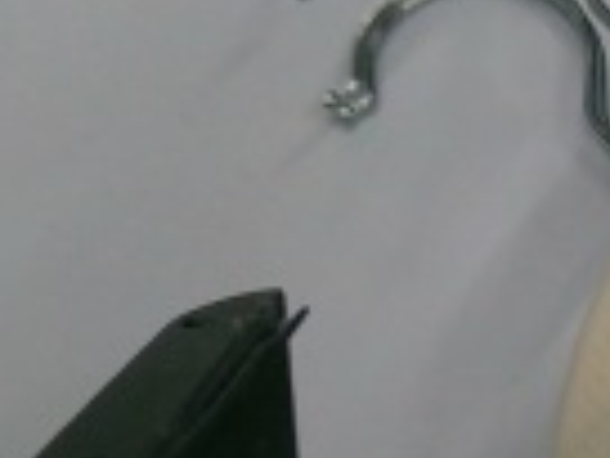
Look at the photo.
Which is at less depth: point (361, 446) or point (163, 150)?
=> Point (361, 446).
Which is at less depth: point (320, 379) or point (96, 159)?
=> Point (320, 379).
From the camera, how far is point (356, 172) in cm?
=> About 18.5cm.
Checking: how far is point (571, 96) from my camera right now in cm?
=> About 18.4cm.
What's the length of the vector from point (356, 172) to point (455, 222) in cm?
=> About 2.1cm.
Estimate the camera's range to point (455, 222). I need it in cm.
=> About 17.6cm.
